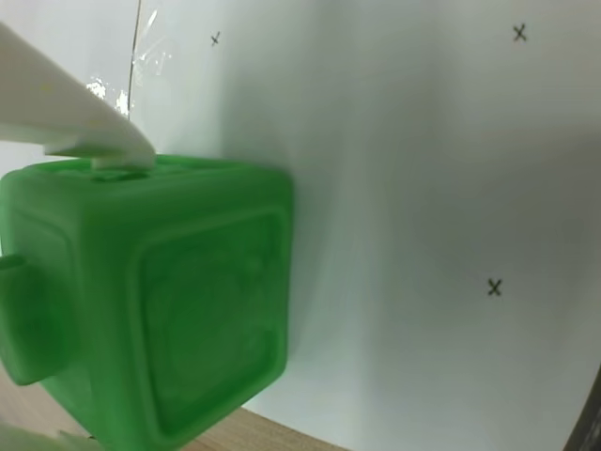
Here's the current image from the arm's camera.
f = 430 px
does the surface at x=509, y=240 sit further than 91 mm away from the lens
True or false?
true
